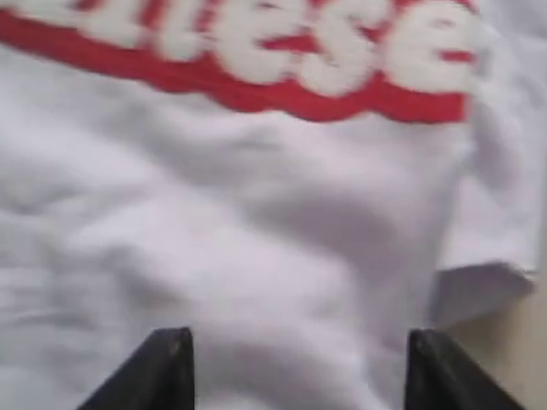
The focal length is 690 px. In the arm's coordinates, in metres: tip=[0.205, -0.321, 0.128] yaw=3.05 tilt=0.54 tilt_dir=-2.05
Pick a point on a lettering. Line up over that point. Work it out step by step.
Lettering: at (232, 23)
Going straight down, the gripper lands at: (223, 334)
Offset right in the image ≈ 0.002 m
Offset up in the image ≈ 0.114 m
Image right, in the arm's axes = (cos(yaw), sin(yaw)) = (cos(3.05), sin(3.05)) = (-0.996, 0.091)
Image up, in the arm's axes = (-sin(yaw), cos(yaw)) = (-0.091, -0.996)
Move = offset right · image right + offset up · image up = 0.002 · (-0.996, 0.091) + 0.114 · (-0.091, -0.996) = (-0.012, -0.113) m
Target = tip + move = (0.205, -0.321) + (-0.012, -0.113) = (0.193, -0.434) m
Distance to move = √((-0.012)² + (-0.113)²) = 0.114 m
Lined up before the move (within 0.02 m)? 0.114 ≥ 0.02, so no
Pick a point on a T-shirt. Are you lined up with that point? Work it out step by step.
T-shirt: at (65, 213)
Going straight down, the gripper lands at: (223, 334)
Offset right in the image ≈ -0.055 m
Offset up in the image ≈ 0.041 m
Image right, in the arm's axes = (cos(yaw), sin(yaw)) = (cos(3.05), sin(3.05)) = (-0.996, 0.091)
Image up, in the arm's axes = (-sin(yaw), cos(yaw)) = (-0.091, -0.996)
Move = offset right · image right + offset up · image up = -0.055 · (-0.996, 0.091) + 0.041 · (-0.091, -0.996) = (0.051, -0.046) m
Target = tip + move = (0.205, -0.321) + (0.051, -0.046) = (0.256, -0.367) m
Distance to move = √(0.051² + (-0.046)²) = 0.069 m
Lined up (within 0.02 m)? 0.069 ≥ 0.02, so no
